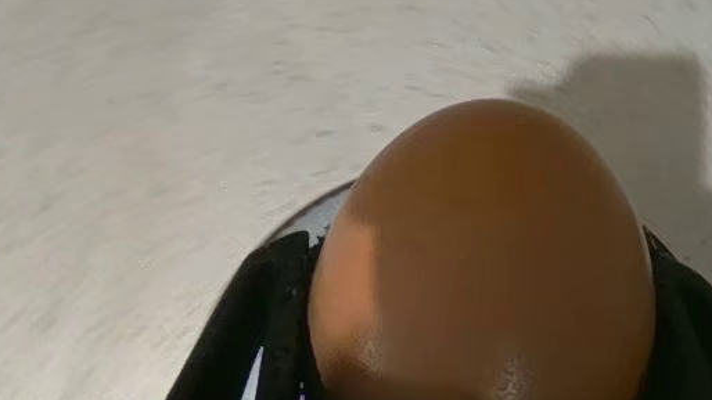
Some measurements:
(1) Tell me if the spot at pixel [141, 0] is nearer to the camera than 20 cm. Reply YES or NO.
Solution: NO
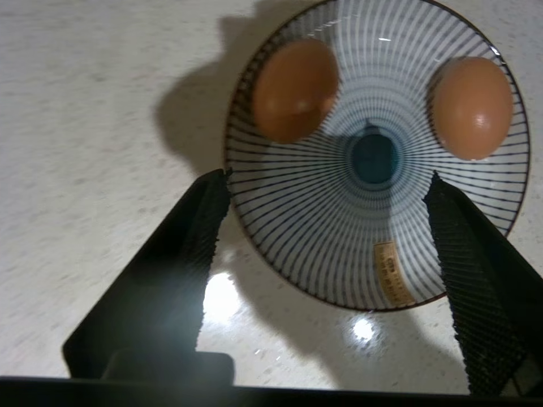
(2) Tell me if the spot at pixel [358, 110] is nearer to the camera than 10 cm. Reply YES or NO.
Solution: NO
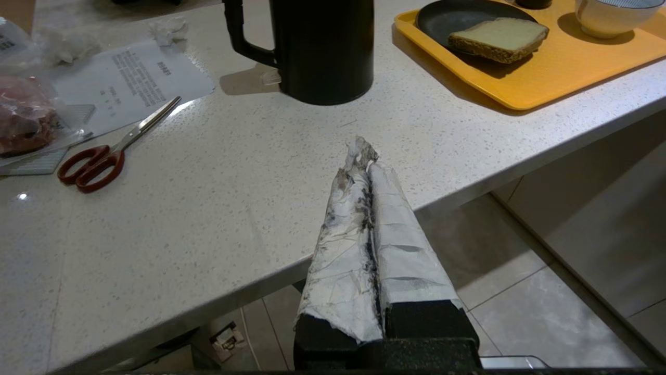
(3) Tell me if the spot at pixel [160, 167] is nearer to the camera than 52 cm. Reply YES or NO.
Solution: YES
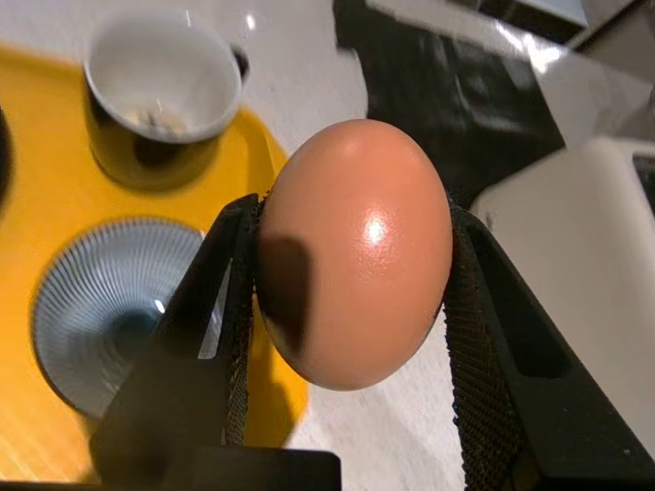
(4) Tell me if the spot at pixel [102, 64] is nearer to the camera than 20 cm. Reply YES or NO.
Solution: NO
